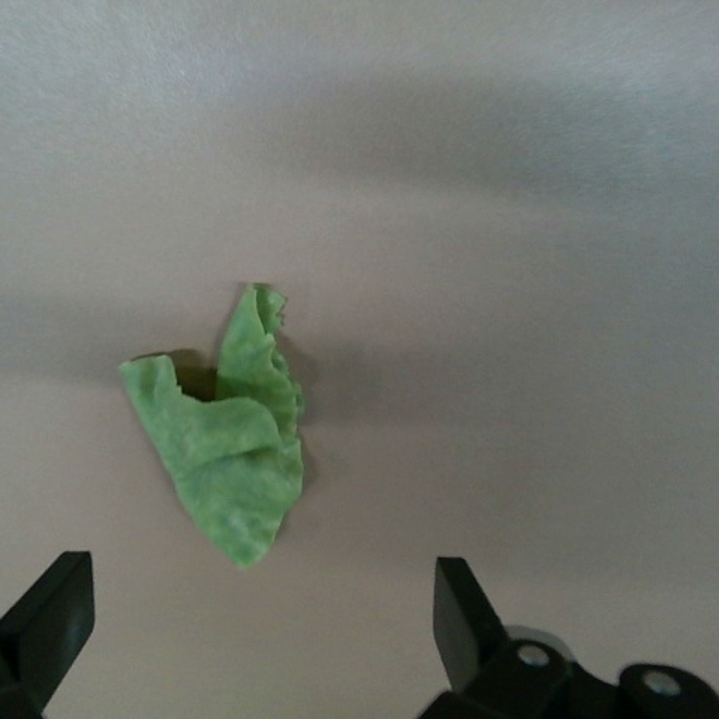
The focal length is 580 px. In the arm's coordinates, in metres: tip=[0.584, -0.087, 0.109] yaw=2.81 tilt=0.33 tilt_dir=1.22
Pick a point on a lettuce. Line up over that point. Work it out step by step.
Lettuce: pixel (225, 435)
Spot straight below the gripper: (276, 437)
Offset right in the image: about -0.021 m
Offset up in the image: about 0.001 m
Image right, in the arm's axes = (cos(yaw), sin(yaw)) = (cos(2.81), sin(2.81)) = (-0.946, 0.326)
Image up, in the arm's axes = (-sin(yaw), cos(yaw)) = (-0.326, -0.946)
Move = offset right * image right + offset up * image up = -0.021 * (-0.946, 0.326) + 0.001 * (-0.326, -0.946) = (0.020, -0.008) m
Goal = tip + move = (0.584, -0.087) + (0.020, -0.008) = (0.604, -0.095) m
Length of the move = sqrt(0.020^2 + (-0.008)^2) = 0.022 m
Lined up before the move (within 0.02 m)? 0.022 >= 0.02, so no
